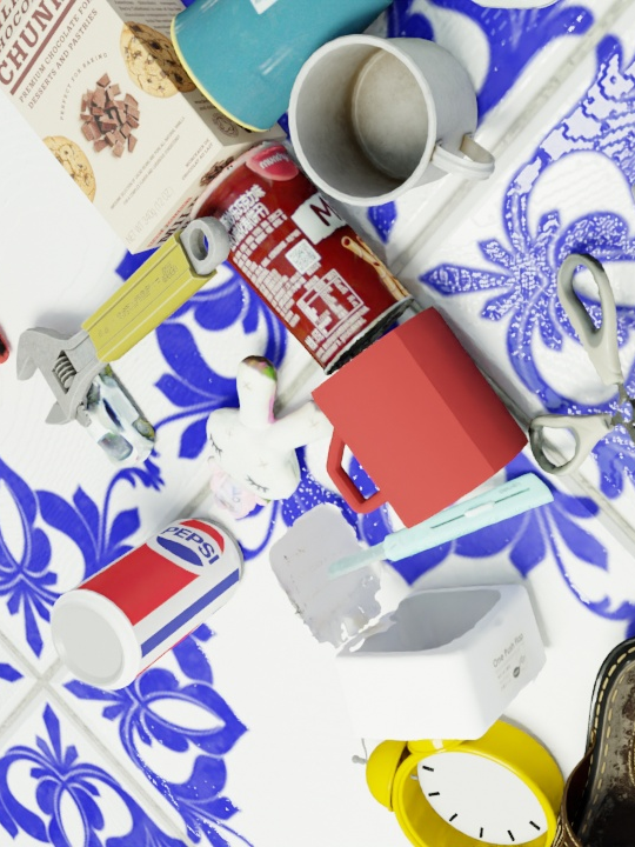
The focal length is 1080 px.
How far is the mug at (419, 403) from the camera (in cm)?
63.0
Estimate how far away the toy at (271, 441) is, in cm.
70.9
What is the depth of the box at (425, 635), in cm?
66.6
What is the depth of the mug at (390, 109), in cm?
57.2
